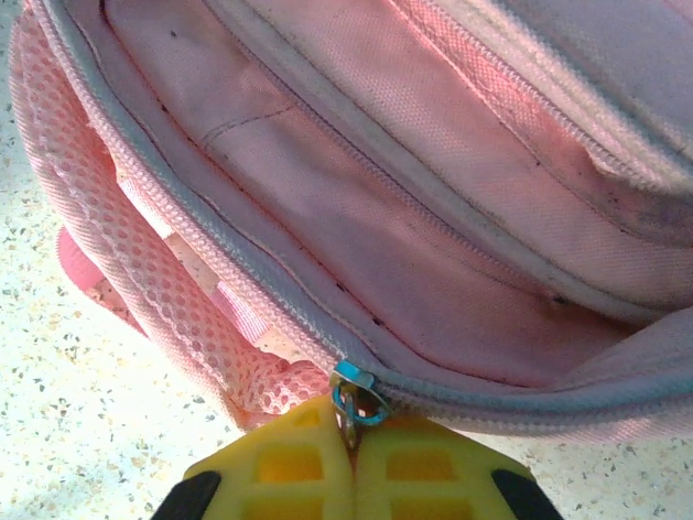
The depth of the spot at (42, 160) is 0.10 m.
Looking through the camera, the spot at (1, 333) is about 0.17 m away.
From the spot at (170, 145) to the spot at (42, 160) it is 0.03 m.
The spot at (117, 84) lies at a distance from the spot at (1, 333) of about 0.12 m.
By my estimate, the spot at (128, 64) is 0.12 m from the camera.
